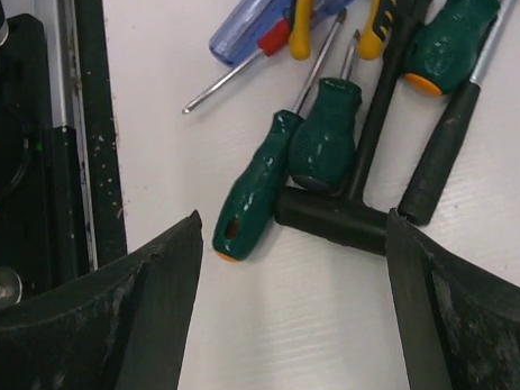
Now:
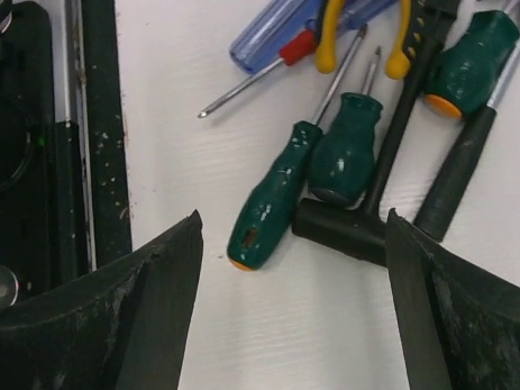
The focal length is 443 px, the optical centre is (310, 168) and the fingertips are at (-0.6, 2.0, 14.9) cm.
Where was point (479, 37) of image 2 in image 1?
[453, 11]
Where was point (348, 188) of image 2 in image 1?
[328, 173]
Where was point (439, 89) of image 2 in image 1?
[416, 67]
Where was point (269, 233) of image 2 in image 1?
[252, 223]
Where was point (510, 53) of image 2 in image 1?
[491, 25]
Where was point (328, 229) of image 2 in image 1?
[310, 216]
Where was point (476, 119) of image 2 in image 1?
[460, 96]
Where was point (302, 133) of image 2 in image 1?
[281, 121]
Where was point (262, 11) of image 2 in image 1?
[238, 4]
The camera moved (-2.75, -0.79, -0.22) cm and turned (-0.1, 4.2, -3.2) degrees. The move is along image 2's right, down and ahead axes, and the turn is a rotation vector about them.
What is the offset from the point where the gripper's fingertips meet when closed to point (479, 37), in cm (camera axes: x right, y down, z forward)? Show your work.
In image 1: (453, 11)
Lens distortion: small
Corrected for the turn = (453, 11) rotated by (0.1, -4.2, 3.2) degrees = (426, 21)
Disparity in x = 426 − 479 = -53 px
Pixels from centre = 426 − 310 = 116 px
Depth = (focal length × move right − pixels from centre × move ahead) / disparity = (443 × (-2.75) − 116 × (-0.22)) / (-53) = (-1218.25 − (-25.52)) / (-53) = -1192.73 / (-53) = 22.5 cm
Right of the camera = (x − centre x) × depth / focal length = (479 − 310) × 22.5 / 443 = 8.6 cm
Down from the camera = (y − centre y) × depth / focal length = (37 − 168) × 22.5 / 443 = -6.7 cm
From the fingertips = (right, down, depth) − fingertips = (8.6, -6.7, 22.5) − (-0.6, 2.0, 14.9) = (9.2, -8.7, 7.6) cm
Between the fingers? no
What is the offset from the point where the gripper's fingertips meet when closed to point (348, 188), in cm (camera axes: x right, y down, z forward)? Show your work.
In image 1: (328, 173)
Lens distortion: small
Corrected for the turn = (328, 173) rotated by (0.1, -4.2, 3.2) degrees = (295, 172)
Disparity in x = 295 − 348 = -53 px
Pixels from centre = 295 − 310 = -15 px
Depth = (focal length × move right − pixels from centre × move ahead) / disparity = (443 × (-2.75) − (-15) × (-0.22)) / (-53) = (-1218.25 − 3.3) / (-53) = -1221.55 / (-53) = 23.0 cm
Right of the camera = (x − centre x) × depth / focal length = (348 − 310) × 23.0 / 443 = 2.0 cm
Down from the camera = (y − centre y) × depth / focal length = (188 − 168) × 23.0 / 443 = 1.0 cm
From the fingertips = (right, down, depth) − fingertips = (2.0, 1.0, 23.0) − (-0.6, 2.0, 14.9) = (2.6, -1.0, 8.1) cm
Between the fingers? no
